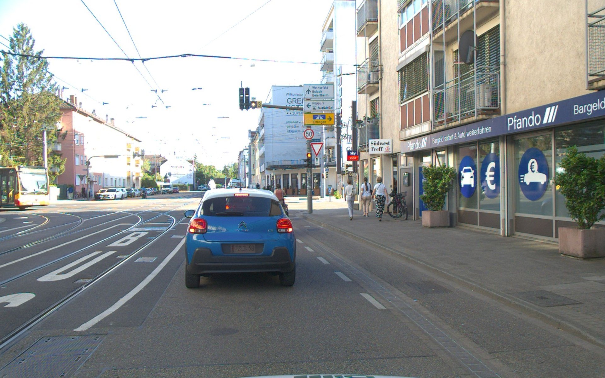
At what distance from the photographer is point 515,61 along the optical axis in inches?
498

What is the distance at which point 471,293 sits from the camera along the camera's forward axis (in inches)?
286

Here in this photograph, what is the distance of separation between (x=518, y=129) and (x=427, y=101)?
5.27 metres

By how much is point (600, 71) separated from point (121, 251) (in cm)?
1061

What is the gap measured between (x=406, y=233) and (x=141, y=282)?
8.23m

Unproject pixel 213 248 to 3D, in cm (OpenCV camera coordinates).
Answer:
(-134, 85, 726)

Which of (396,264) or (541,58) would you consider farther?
(541,58)

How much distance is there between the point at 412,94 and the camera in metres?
18.2

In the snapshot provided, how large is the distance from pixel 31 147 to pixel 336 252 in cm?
6025

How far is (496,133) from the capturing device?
12629 mm

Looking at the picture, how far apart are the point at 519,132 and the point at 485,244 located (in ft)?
9.64

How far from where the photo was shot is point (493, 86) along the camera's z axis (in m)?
13.4

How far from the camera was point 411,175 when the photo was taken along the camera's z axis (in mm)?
20271

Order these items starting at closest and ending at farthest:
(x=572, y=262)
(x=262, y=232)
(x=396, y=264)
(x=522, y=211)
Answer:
1. (x=262, y=232)
2. (x=572, y=262)
3. (x=396, y=264)
4. (x=522, y=211)

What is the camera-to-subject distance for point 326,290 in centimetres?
766

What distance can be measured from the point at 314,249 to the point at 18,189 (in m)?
29.7

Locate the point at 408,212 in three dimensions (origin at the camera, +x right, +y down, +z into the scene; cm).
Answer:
(395, 97, 1978)

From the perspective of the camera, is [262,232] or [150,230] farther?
[150,230]

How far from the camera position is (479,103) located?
13376mm

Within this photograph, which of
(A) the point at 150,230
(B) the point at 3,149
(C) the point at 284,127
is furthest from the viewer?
(C) the point at 284,127

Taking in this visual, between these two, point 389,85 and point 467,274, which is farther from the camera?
point 389,85

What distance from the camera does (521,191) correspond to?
42.4 ft

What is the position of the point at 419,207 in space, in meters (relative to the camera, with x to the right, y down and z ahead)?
(4.25, 0.77, 19.34)
